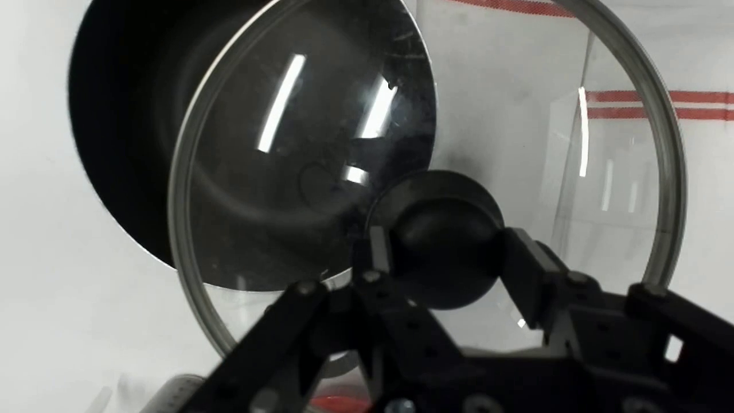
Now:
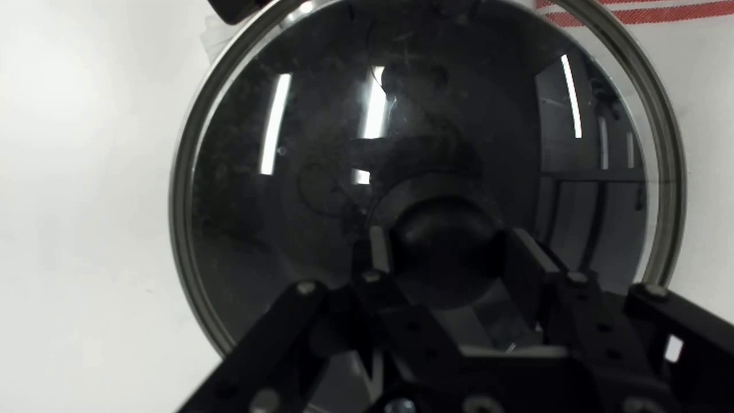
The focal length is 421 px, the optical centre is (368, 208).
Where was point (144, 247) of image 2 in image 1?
[51, 119]
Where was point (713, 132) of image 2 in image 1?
[553, 115]
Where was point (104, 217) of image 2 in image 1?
[18, 84]
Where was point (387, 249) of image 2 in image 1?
on the gripper
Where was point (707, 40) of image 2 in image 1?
[558, 35]
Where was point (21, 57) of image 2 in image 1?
out of view
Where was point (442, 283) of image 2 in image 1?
moved
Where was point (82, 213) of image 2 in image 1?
out of view
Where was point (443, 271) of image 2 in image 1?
moved
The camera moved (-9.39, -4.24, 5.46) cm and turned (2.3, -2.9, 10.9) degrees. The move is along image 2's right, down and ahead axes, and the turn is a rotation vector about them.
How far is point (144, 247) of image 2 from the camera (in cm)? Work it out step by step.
Match in image 1: (51, 119)
Lens distortion: small
Without the rotation = (51, 119) rotated by (-2.3, 2.9, -10.9) degrees = (76, 196)
Disparity in x = 76 - 144 = -68 px
Pixels from centre = 76 - 368 = -292 px
Depth = (focal length * move right - pixels from centre * move ahead) / disparity = (421 * (-9.39) - (-292) * 5.46) / (-68) = (-3953.19 - (-1594.32)) / (-68) = -2358.87 / (-68) = 34.7 cm
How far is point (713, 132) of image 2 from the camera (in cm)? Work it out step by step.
Match in image 1: (553, 115)
Lens distortion: small
Without the rotation = (553, 115) rotated by (-2.3, 2.9, -10.9) degrees = (557, 95)
Disparity in x = 557 - 713 = -156 px
Pixels from centre = 557 - 368 = 189 px
Depth = (focal length * move right - pixels from centre * move ahead) / disparity = (421 * (-9.39) - 189 * 5.46) / (-156) = (-3953.19 - 1031.94) / (-156) = -4985.13 / (-156) = 32.0 cm
